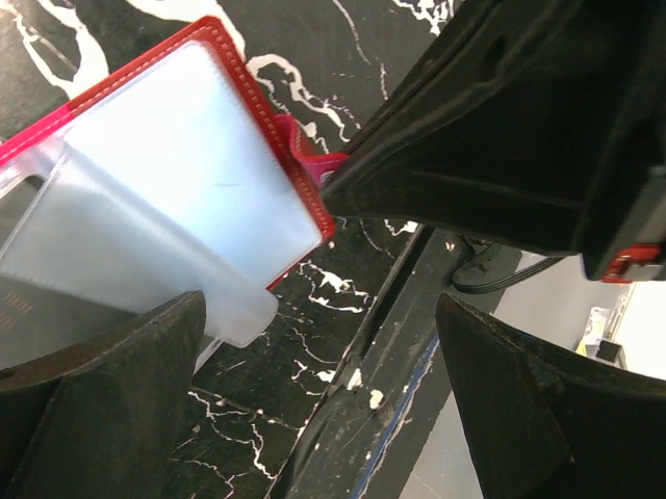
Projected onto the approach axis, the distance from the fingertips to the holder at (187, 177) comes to 3.5 cm.
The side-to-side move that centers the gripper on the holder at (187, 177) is 4.9 cm to the left.
